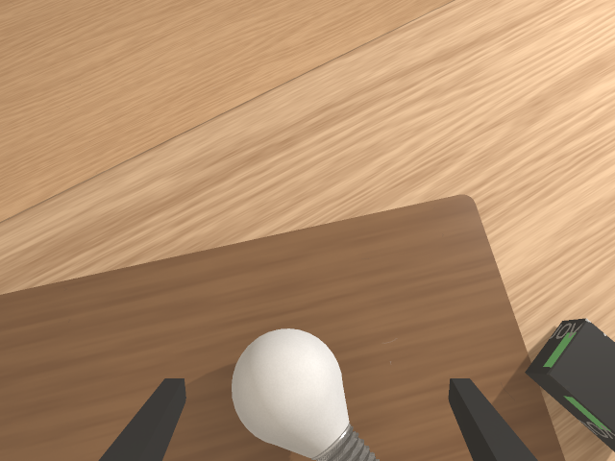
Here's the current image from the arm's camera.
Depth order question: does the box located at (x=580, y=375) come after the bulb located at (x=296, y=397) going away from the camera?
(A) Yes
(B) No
A

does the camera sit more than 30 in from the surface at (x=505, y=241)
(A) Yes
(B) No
B

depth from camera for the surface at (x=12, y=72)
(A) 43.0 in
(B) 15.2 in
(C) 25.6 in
A

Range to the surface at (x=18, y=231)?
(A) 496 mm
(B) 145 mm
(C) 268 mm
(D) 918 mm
C

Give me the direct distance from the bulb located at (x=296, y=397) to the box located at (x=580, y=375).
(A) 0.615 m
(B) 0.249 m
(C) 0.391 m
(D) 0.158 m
D

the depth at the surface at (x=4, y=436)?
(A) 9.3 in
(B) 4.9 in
A

